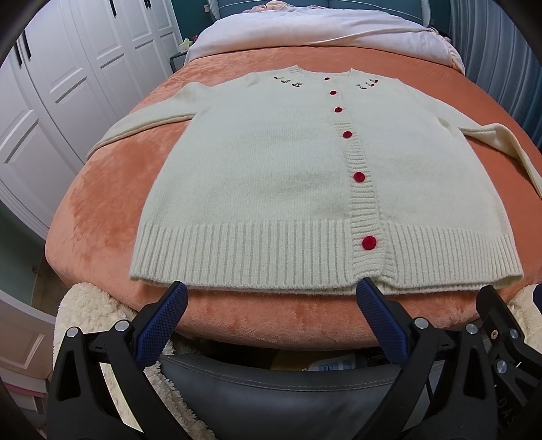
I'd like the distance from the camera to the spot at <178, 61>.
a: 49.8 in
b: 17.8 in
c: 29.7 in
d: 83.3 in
a
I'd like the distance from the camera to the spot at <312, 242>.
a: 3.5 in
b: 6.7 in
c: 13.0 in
b
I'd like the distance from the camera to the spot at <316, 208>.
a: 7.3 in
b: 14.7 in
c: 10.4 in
a
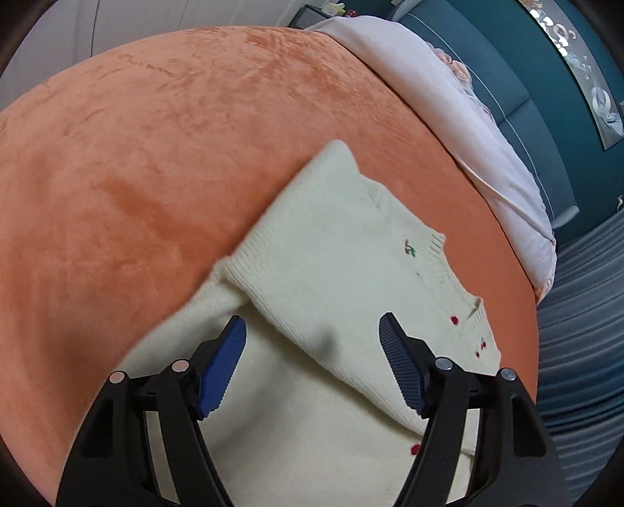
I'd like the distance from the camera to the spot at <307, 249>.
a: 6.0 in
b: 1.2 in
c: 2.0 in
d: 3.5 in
a
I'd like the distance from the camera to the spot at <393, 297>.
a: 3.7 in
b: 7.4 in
b
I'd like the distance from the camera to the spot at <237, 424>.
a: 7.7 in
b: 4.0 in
b
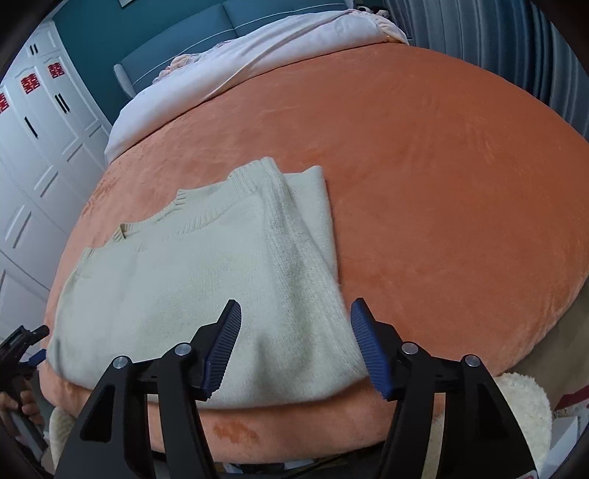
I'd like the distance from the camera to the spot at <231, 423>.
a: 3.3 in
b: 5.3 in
b
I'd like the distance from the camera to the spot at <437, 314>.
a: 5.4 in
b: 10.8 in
a
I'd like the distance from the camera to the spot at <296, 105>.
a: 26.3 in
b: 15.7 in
b
